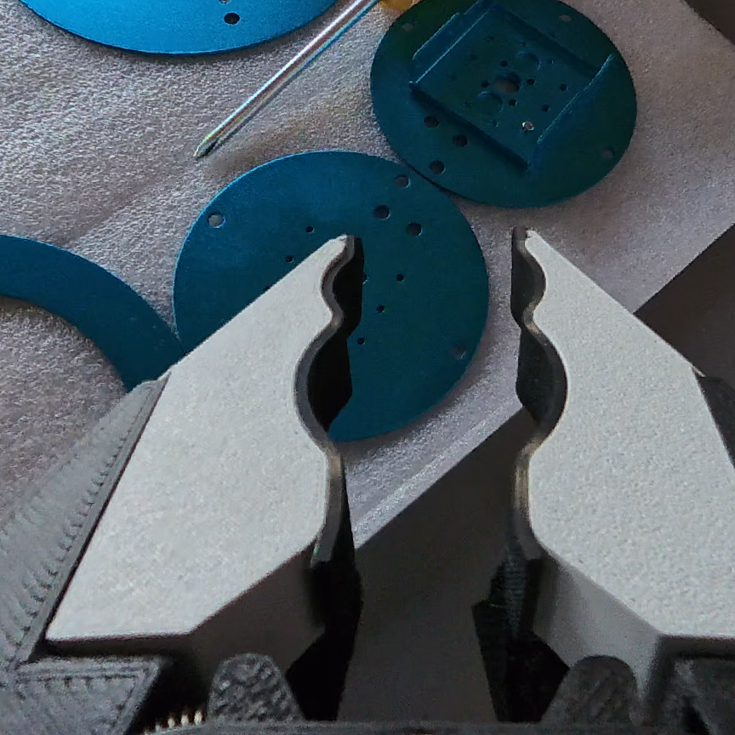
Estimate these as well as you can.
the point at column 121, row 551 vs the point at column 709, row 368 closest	The point at column 121, row 551
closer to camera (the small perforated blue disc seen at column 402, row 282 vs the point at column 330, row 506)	The point at column 330, row 506
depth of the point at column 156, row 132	19.2 cm
